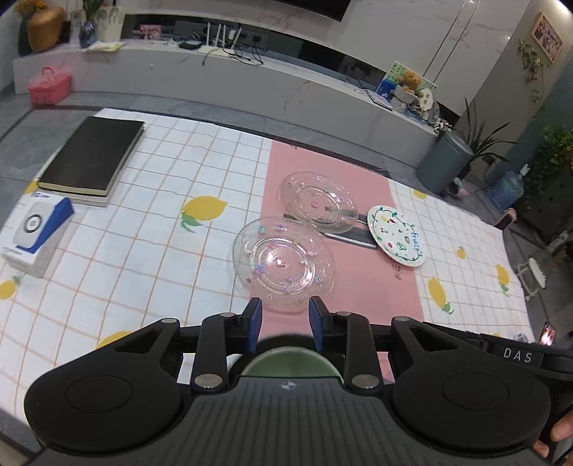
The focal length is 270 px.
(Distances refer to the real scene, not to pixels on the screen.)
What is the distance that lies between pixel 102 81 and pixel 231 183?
1.510 m

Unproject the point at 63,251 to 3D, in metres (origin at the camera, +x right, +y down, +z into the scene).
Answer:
(-0.303, 0.015, 0.268)

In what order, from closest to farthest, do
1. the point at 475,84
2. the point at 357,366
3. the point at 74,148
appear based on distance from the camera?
1. the point at 357,366
2. the point at 74,148
3. the point at 475,84

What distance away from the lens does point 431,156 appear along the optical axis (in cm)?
154.5

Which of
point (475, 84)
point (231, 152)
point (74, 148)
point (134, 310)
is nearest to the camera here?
point (134, 310)

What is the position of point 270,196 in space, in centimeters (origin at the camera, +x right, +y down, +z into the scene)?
(-2.8, -7.4, 45.4)

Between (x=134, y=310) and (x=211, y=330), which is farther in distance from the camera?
(x=134, y=310)

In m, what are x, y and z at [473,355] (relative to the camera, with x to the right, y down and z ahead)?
(0.055, 0.035, 0.060)

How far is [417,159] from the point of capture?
5.485 ft

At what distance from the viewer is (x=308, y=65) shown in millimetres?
1436

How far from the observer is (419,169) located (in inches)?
65.47

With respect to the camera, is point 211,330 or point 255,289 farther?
point 255,289

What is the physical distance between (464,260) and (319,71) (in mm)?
1471

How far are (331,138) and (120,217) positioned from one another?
145.7 cm

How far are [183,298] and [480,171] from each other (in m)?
2.741

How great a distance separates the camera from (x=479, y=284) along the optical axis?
0.517 meters

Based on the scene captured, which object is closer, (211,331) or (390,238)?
(211,331)

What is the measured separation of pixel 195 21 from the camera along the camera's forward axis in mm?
1129

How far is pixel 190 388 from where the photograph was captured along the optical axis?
5.7cm

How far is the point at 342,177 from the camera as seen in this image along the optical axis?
556 mm

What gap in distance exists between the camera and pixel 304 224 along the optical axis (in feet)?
1.422

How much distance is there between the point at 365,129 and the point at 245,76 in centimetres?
78.7

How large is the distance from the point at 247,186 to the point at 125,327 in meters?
0.297
